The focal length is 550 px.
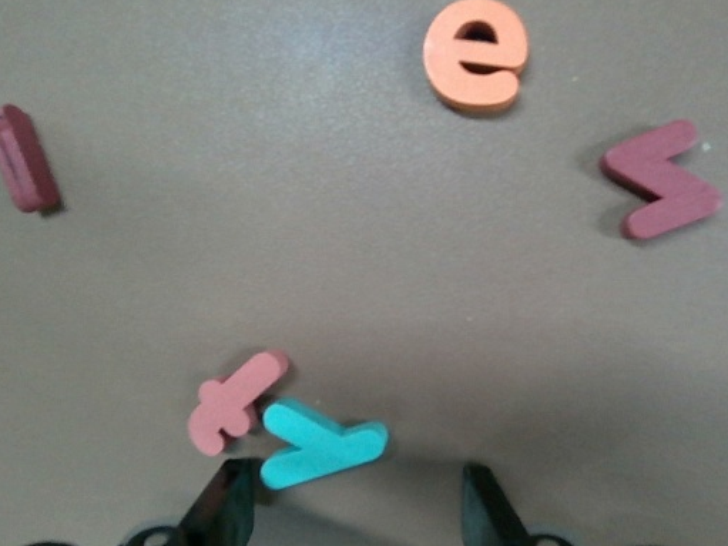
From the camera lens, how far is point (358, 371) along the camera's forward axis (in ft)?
0.497

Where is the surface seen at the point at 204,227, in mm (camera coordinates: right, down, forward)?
(-44, -13, 156)

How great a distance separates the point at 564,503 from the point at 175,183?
0.454ft

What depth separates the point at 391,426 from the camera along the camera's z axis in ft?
0.495

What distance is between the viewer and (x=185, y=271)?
6.20 inches

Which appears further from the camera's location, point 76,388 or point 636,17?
point 76,388

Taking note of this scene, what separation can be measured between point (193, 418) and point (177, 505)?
1.24 inches

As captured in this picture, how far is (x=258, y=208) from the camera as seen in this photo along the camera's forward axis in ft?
0.503

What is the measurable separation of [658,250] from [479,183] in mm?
49

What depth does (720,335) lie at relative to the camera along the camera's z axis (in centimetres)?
13.6

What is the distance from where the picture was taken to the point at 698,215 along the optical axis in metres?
0.128

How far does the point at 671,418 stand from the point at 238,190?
131 mm

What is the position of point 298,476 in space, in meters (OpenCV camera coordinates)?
(-0.017, 0.055, 0.148)

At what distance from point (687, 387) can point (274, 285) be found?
11.4cm

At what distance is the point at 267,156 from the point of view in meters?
0.152

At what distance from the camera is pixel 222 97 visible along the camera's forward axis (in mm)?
153

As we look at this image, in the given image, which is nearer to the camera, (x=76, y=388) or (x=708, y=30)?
(x=708, y=30)

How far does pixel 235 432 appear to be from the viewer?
150 mm

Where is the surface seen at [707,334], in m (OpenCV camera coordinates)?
(0.089, 0.016, 0.137)

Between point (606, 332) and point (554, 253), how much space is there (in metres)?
0.025
